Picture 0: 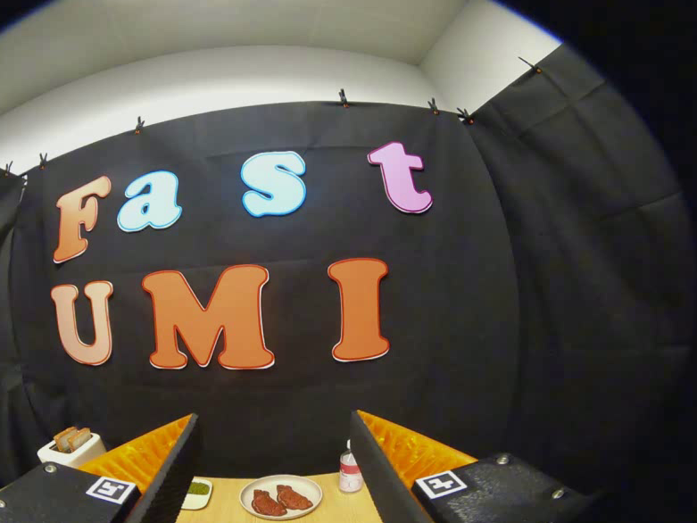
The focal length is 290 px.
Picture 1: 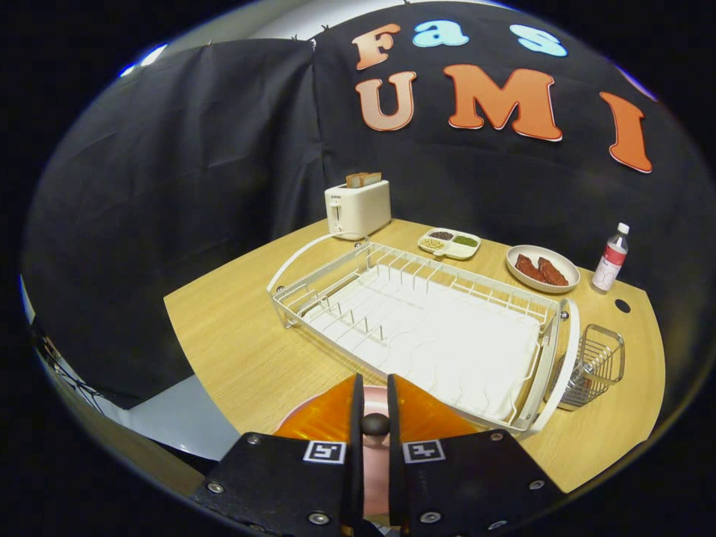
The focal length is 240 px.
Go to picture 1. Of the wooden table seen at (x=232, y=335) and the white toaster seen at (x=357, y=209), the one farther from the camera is the white toaster.
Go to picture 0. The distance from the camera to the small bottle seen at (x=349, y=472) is 19 inches.
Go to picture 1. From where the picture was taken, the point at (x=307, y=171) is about 39 inches away.
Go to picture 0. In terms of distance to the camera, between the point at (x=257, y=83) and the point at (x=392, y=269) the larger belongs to the point at (x=257, y=83).
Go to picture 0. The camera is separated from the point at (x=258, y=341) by 26 inches.
